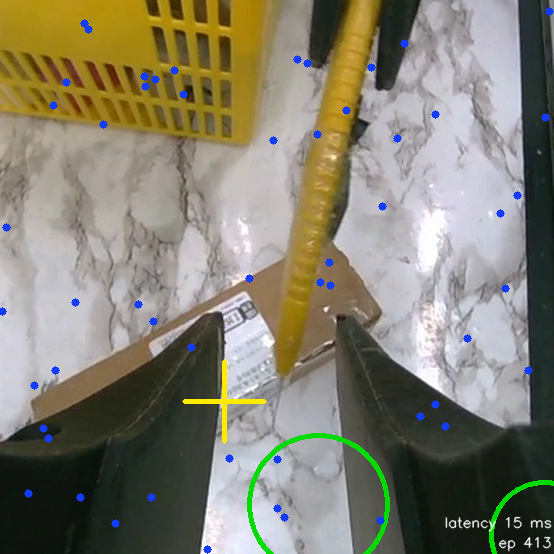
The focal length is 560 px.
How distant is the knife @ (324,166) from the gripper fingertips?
44 mm
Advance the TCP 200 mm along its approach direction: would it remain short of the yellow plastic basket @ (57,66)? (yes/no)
Yes
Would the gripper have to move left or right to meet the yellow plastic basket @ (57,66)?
Left
